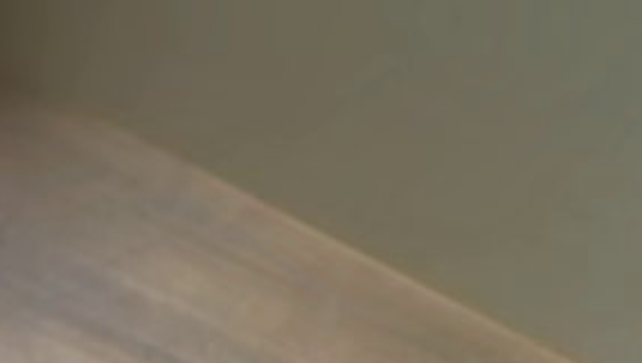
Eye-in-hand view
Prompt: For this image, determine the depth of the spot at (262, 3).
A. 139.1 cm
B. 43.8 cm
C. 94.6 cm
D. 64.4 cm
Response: D

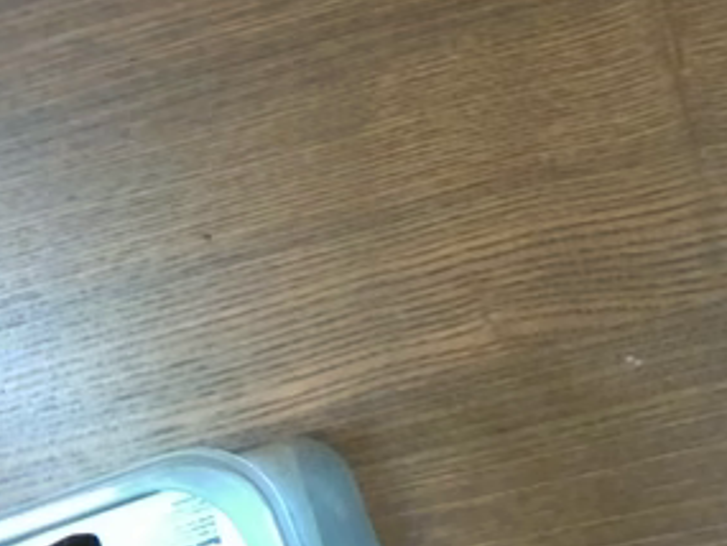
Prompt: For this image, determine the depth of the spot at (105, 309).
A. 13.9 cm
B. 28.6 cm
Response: B

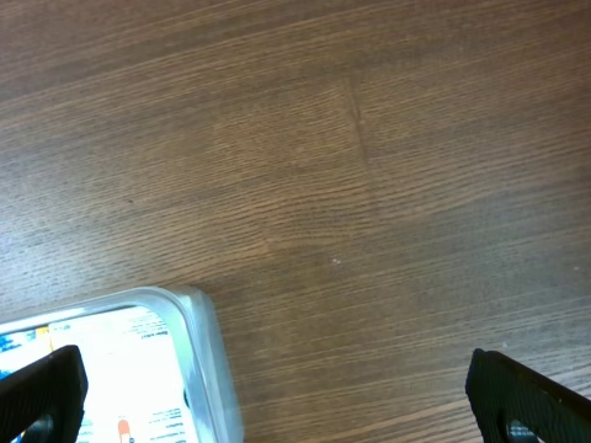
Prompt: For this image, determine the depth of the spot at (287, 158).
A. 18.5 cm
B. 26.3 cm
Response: B

